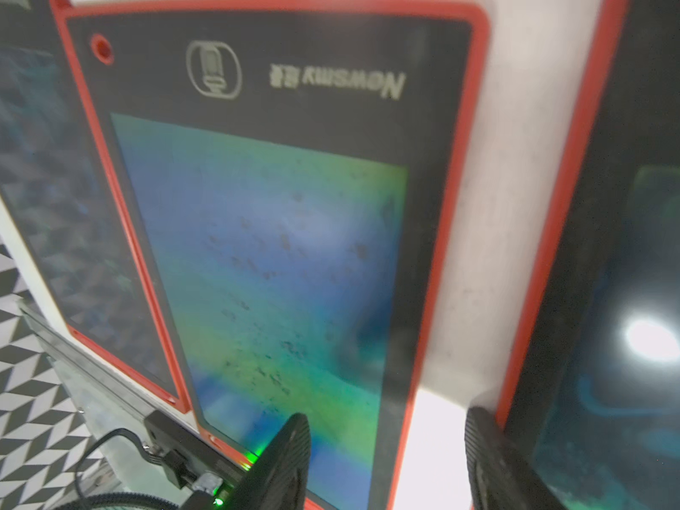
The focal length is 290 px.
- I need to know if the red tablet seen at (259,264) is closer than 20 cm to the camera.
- Yes.
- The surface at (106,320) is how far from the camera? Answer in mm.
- 198 mm.
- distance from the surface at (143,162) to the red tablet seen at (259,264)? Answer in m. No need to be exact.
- 0.06 m.
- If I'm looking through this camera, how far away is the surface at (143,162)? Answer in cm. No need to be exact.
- 11 cm.
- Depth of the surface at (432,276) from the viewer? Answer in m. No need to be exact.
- 0.08 m.
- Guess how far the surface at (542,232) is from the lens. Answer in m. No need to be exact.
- 0.06 m.
